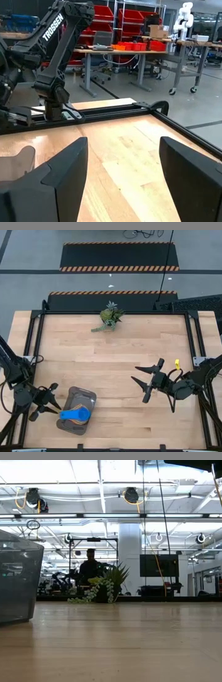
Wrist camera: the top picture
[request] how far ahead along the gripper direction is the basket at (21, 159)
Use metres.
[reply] 0.306 m
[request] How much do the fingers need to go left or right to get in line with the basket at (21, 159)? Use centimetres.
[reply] left by 20.4 cm
